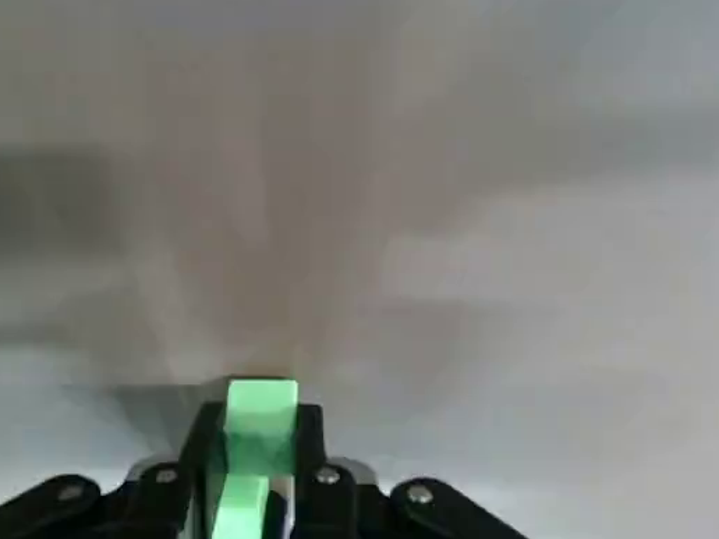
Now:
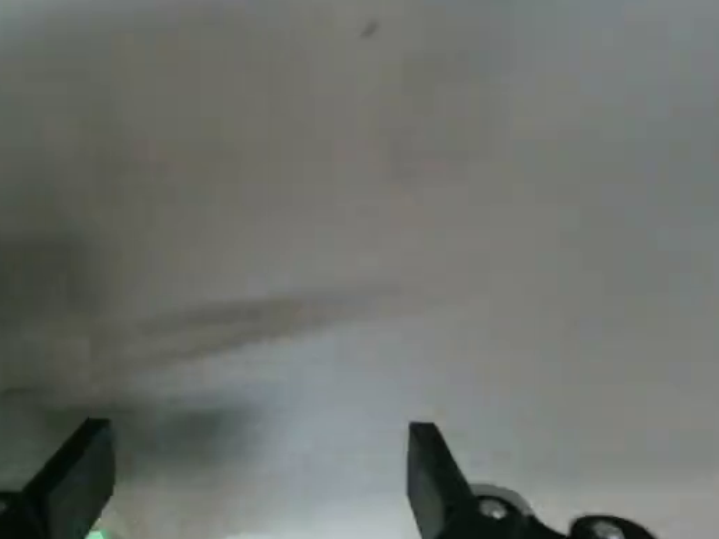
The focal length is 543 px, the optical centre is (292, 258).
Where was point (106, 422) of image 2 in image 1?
on the gripper
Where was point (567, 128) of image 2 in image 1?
out of view
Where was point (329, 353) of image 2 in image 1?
[661, 263]
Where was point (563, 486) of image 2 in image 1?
out of view
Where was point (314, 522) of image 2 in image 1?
[529, 497]
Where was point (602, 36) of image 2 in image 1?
out of view
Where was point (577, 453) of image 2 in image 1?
out of view
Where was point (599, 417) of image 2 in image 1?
out of view
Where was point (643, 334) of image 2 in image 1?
out of view
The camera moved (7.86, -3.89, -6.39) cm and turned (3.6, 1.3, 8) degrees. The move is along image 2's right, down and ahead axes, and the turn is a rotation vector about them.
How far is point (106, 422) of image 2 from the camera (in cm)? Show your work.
Same point in image 1: it moves with the camera, so can't triangulate
Estimated depth ≈ 14.0 cm
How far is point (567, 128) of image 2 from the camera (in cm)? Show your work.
Same point in image 1: out of view, so can't triangulate
Estimated depth ≈ 17.2 cm
